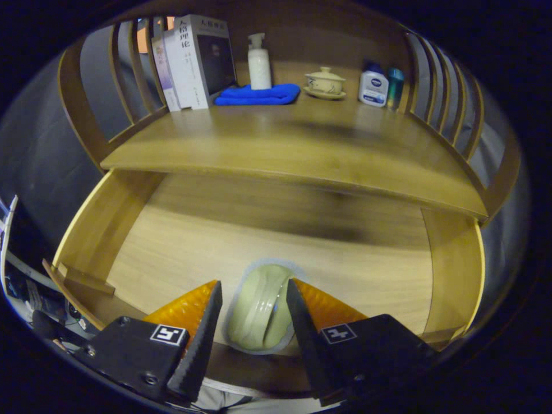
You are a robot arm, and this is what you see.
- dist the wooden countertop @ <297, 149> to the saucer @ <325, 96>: 23.7 centimetres
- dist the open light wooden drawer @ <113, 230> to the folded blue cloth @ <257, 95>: 34.6 centimetres
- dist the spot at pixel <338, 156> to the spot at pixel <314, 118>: 10.4 centimetres
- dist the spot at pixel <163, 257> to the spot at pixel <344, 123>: 32.5 centimetres
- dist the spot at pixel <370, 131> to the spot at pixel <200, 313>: 27.7 centimetres
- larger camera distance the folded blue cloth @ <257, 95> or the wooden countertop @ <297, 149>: the folded blue cloth
